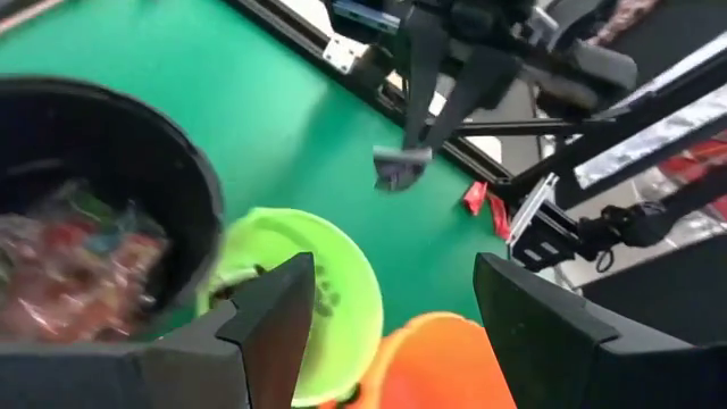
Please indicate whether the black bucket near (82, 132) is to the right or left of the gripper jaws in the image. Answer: left
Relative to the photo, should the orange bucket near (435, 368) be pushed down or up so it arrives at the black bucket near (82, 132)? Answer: up
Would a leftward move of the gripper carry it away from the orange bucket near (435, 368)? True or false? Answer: true
